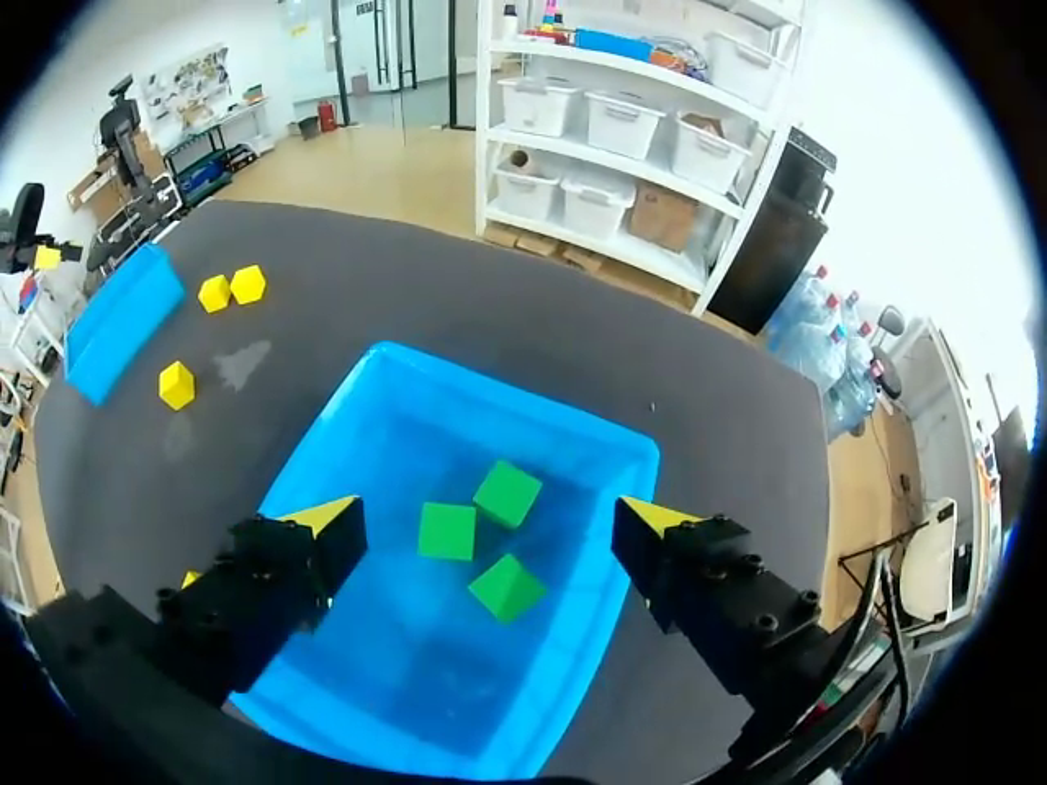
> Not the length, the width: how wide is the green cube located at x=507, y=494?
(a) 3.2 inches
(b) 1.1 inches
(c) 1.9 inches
b
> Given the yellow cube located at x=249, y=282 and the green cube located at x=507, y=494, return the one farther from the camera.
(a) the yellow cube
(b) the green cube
a
